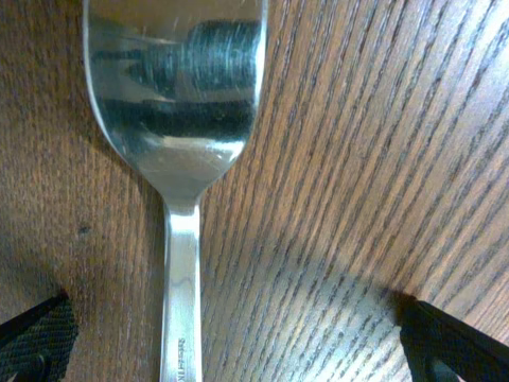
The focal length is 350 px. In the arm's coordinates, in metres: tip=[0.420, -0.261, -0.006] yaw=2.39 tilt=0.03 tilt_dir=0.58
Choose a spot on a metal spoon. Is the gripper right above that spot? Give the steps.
Metal spoon: at (173, 51)
Spot straight below the gripper: (234, 314)
Gap right in the picture ≈ -0.010 m
Gap up in the picture ≈ 0.069 m
Picture right, in the arm's axes = (cos(yaw), sin(yaw)) = (cos(2.39), sin(2.39)) = (-0.731, 0.683)
Picture up, in the arm's axes = (-sin(yaw), cos(yaw)) = (-0.683, -0.731)
Move = gap right * picture right + gap up * picture up = -0.010 * (-0.731, 0.683) + 0.069 * (-0.683, -0.731) = (-0.040, -0.057) m
Goal = tip + move = (0.420, -0.261) + (-0.040, -0.057) = (0.380, -0.318) m
Length of the move = sqrt((-0.040)^2 + (-0.057)^2) = 0.070 m
Lined up (within 0.02 m)? 0.070 >= 0.02, so no
